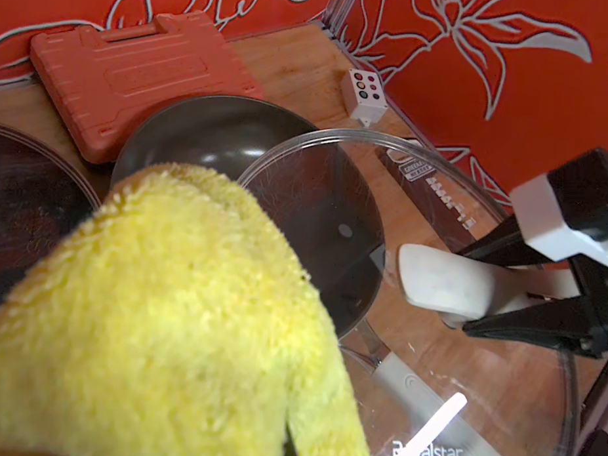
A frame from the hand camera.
I need to know which is nearer the camera, pixel (3, 152) or pixel (99, 390).
That would be pixel (99, 390).
What's the camera depth reading for pixel (192, 341), in mm?
I'd say 71 mm.
How far is pixel (3, 152) located from pixel (220, 100), in mm?
About 250 mm, straight-line.
In terms of distance from the camera, does pixel (166, 345) exceed pixel (220, 100)?
nope
Pixel (317, 44) vs pixel (140, 310): how much deeper into the scene is the first, in mm?
That's about 766 mm.
